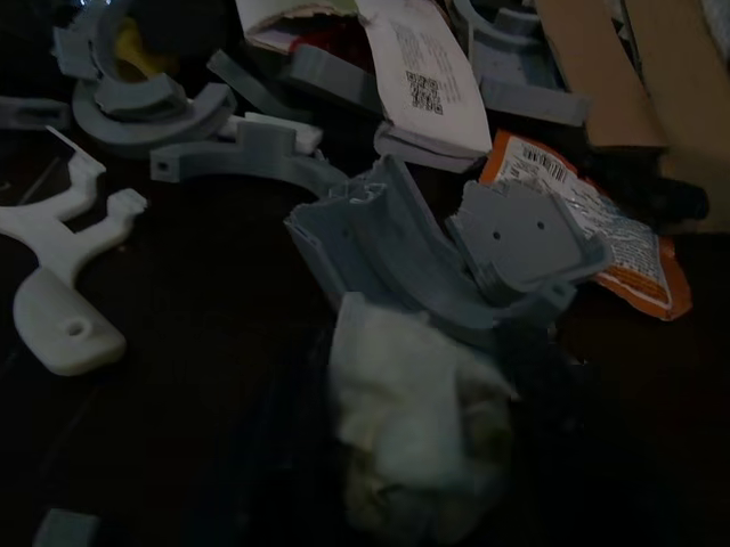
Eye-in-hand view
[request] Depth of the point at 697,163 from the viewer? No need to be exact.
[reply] approximately 8 inches
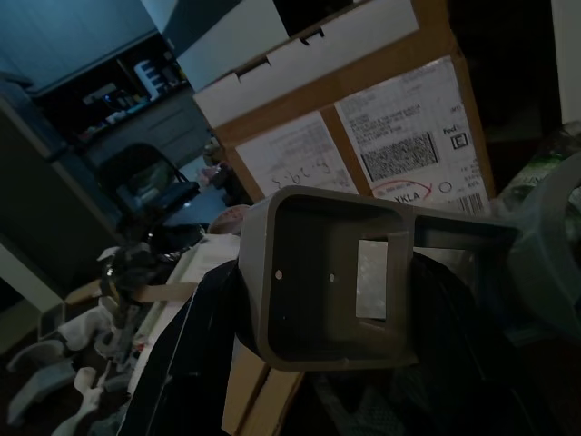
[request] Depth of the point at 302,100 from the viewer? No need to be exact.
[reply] approximately 12 inches
